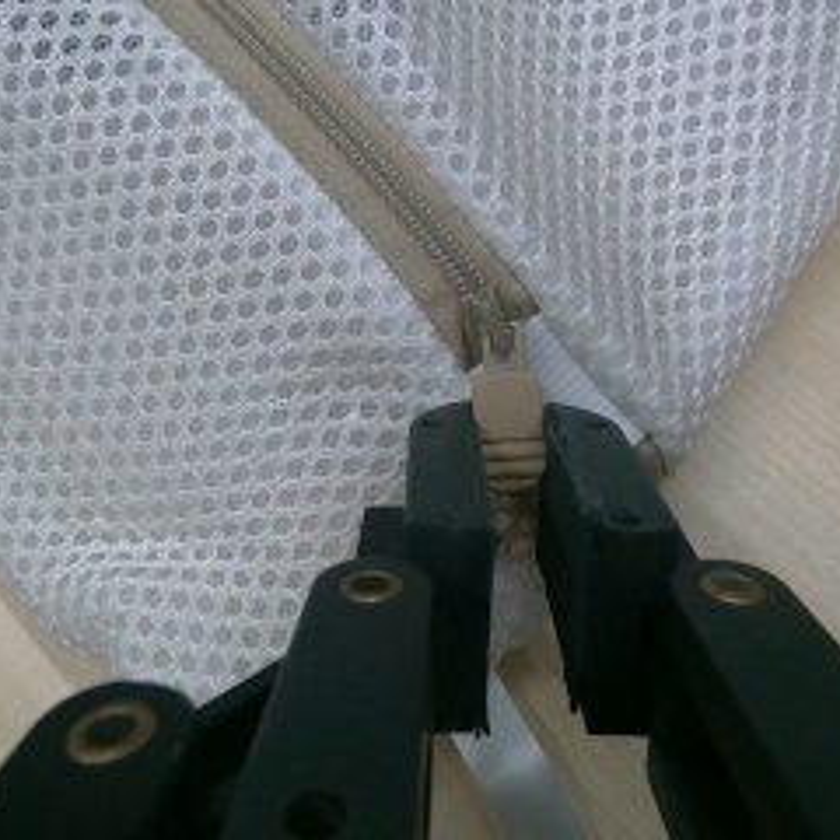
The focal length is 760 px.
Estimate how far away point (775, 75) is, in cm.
12.1
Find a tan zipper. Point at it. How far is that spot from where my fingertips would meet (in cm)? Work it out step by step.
Where the fingertips would meet: at (502, 476), depth ≈ 11.2 cm
Tan zipper: at (467, 288), depth ≈ 11.6 cm
Ahead = object depth - fingertip depth = 11.6 - 11.2 = 0.4 cm
Right of the fingertips ≈ -0.5 cm
Down from the fingertips ≈ -2.8 cm
Total distance = sqrt(ahead^2 + right^2 + down^2) = sqrt(0.4^2 + (-0.5)^2 + (-2.8)^2) = 2.9 cm
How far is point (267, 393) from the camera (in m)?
0.113
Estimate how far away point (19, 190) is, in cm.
11.6
